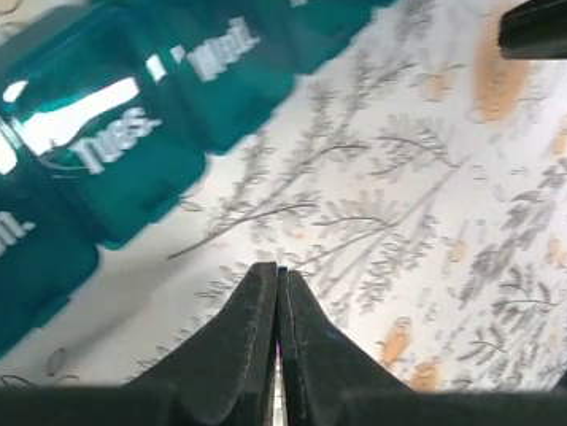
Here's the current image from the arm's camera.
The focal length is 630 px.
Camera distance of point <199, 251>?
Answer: Somewhere near 6.4 inches.
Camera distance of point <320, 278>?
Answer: Somewhere near 7.9 inches.
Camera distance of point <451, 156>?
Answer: Somewhere near 9.3 inches.
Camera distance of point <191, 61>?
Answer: Somewhere near 4.7 inches.
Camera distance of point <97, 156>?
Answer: Somewhere near 4.3 inches.
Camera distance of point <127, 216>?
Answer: Somewhere near 4.7 inches.
